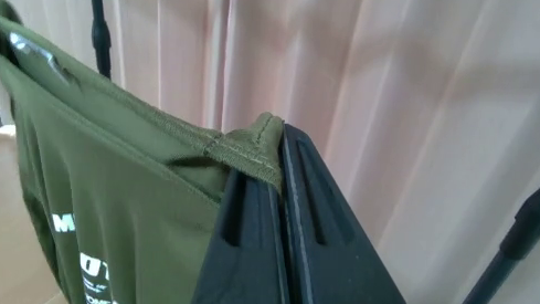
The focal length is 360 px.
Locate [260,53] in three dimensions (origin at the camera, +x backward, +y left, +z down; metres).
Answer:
(-0.727, 0.020, -0.200)

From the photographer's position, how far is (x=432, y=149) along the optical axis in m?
0.689

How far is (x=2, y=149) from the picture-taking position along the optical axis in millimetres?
1342

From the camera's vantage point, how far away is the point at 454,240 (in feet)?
2.492

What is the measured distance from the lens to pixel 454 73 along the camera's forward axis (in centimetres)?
60.9

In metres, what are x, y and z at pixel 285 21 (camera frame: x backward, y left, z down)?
(-0.665, -0.029, -0.242)

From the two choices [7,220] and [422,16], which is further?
[7,220]

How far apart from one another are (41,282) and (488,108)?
1.123 metres

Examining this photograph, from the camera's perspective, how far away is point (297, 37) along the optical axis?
25.99 inches

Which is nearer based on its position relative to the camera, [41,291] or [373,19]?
[373,19]

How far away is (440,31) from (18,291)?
3.743 ft

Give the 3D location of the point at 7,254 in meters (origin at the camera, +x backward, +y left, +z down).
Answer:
(-0.985, 0.762, 0.298)

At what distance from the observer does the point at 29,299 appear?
89.3 centimetres

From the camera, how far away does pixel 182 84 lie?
844 mm

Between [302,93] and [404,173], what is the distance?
0.259 metres

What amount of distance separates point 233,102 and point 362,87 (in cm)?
28.2

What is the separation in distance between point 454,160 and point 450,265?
0.261 meters

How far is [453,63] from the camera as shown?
0.601 metres

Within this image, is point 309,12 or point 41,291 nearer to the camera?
point 309,12

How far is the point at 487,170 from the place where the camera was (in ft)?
2.183

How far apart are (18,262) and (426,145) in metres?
1.099
